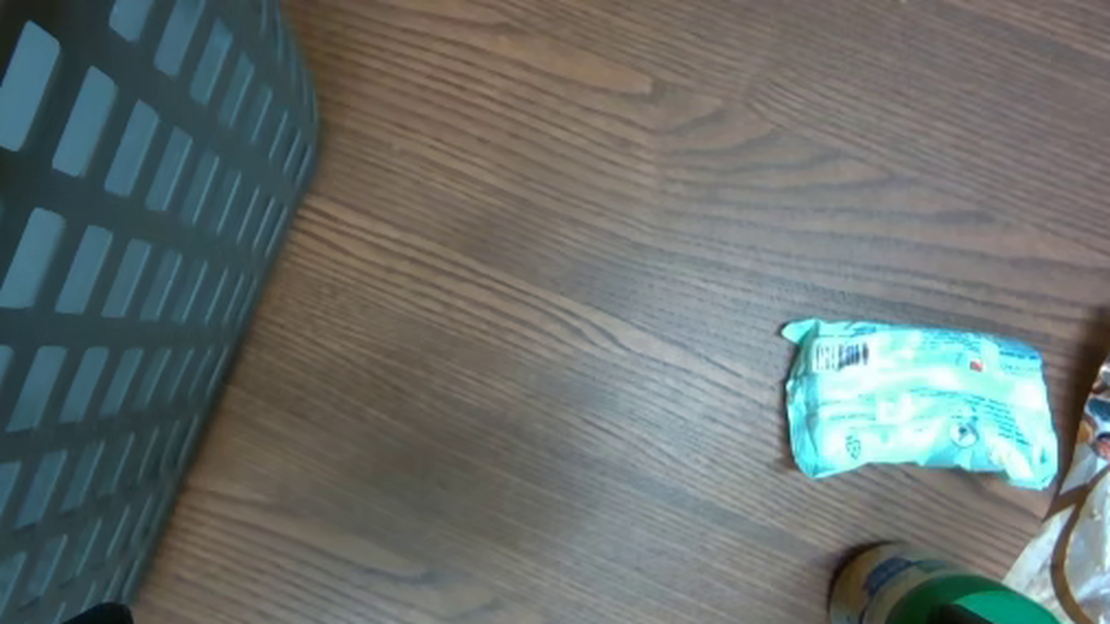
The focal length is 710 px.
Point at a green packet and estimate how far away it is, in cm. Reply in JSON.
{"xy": [925, 397], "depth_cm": 33.7}
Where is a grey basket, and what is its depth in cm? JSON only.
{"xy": [20, 318], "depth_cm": 17.9}
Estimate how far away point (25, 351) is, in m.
0.19
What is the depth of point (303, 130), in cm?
32.4
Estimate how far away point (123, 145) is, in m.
0.19
